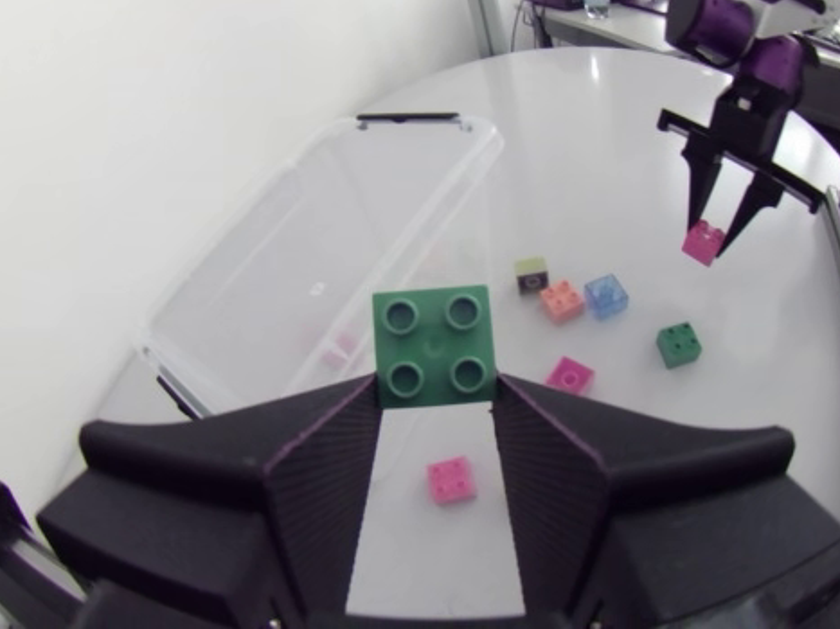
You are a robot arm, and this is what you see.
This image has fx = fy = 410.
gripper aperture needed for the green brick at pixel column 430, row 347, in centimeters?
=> about 3 centimeters
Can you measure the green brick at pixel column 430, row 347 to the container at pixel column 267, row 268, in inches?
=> about 11 inches
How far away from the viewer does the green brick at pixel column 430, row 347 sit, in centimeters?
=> about 10 centimeters
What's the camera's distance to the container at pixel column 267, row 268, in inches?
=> about 14 inches
